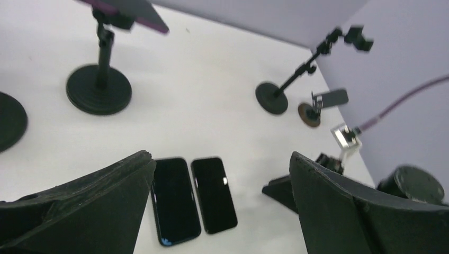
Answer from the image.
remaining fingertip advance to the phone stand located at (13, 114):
0.152m
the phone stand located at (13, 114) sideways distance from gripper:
left: 0.325m
